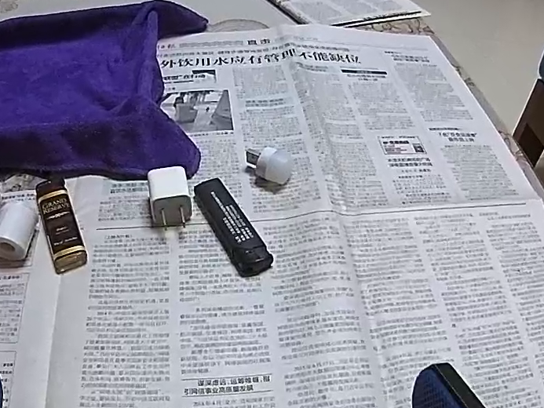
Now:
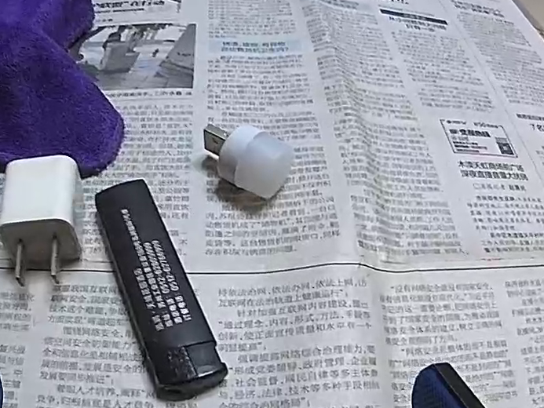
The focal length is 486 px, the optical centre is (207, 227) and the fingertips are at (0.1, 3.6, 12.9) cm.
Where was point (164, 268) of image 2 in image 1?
[237, 217]
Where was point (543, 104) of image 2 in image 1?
[450, 119]
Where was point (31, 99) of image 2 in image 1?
[149, 139]
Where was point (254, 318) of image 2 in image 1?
[282, 238]
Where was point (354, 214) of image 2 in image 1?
[328, 188]
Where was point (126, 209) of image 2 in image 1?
[213, 192]
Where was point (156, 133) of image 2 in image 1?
[217, 155]
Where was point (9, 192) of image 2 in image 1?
[153, 184]
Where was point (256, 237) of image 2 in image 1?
[278, 202]
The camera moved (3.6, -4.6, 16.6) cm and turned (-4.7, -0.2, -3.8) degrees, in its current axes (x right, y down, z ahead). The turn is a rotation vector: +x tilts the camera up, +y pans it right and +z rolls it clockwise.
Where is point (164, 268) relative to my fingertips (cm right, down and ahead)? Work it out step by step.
Same point in image 1: (237, 217)
Lens distortion: small
With the camera's turn undone = (237, 217) rotated by (4.7, 0.2, 3.8) degrees = (241, 179)
Shift in y = 179 − 268 = -89 px
Pixels from centre = 179 − 227 = -48 px
Depth = (focal length × move down − pixels from centre × move ahead) / shift = (486 × (-4.6) − (-48) × 16.6) / (-89) = (-2235.6 − (-796.8)) / (-89) = -1438.8 / (-89) = 16.2 cm
Right of the camera = (x − centre x) × depth / focal length = (164 − 207) × 16.2 / 486 = -1.4 cm
Down from the camera = (y − centre y) × depth / focal length = (268 − 227) × 16.2 / 486 = 1.4 cm
Offset = (right, down, depth) − fingertips = (-1.4, 1.4, 16.2) − (0.1, 3.6, 12.9) = (-1.5, -2.2, 3.3) cm
If I closed now, would that point be between the fingertips? no
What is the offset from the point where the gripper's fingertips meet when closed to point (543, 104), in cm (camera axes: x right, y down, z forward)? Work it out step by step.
Same point in image 1: (450, 119)
Lens distortion: too large to triangulate
Depth by eye ≈ 23.1 cm
Right of the camera ≈ 20.0 cm
Down from the camera ≈ -7.3 cm
Offset = (right, down, depth) − fingertips = (20.0, -7.3, 23.1) − (0.1, 3.6, 12.9) = (19.9, -10.9, 10.2) cm
If I closed now, would that point be between the fingertips? no
